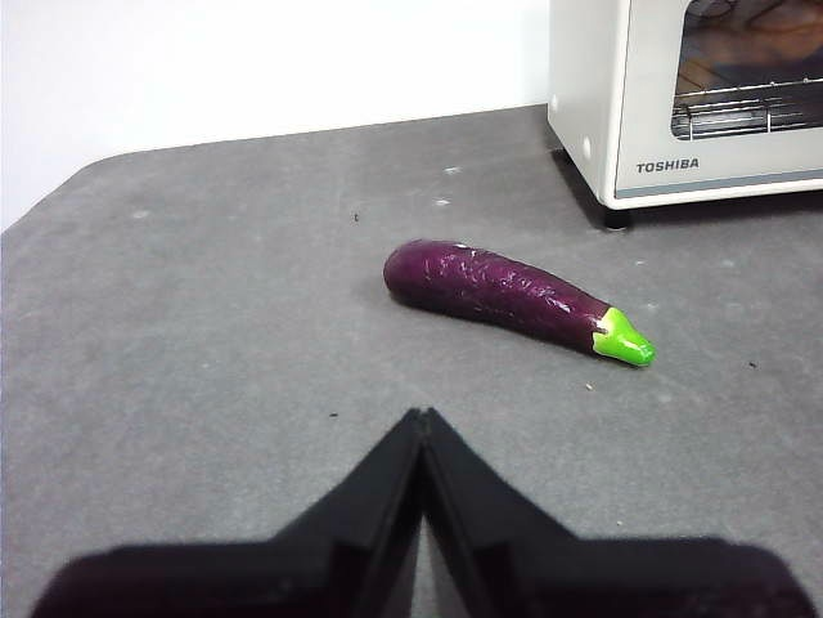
left or right for the eggplant at pixel x=513, y=299
Answer in JSON.
Answer:
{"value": "right"}
Going 40 centimeters along the direction the fingers point: short of the eggplant at pixel x=513, y=299 still? Answer in JSON.
Answer:
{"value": false}
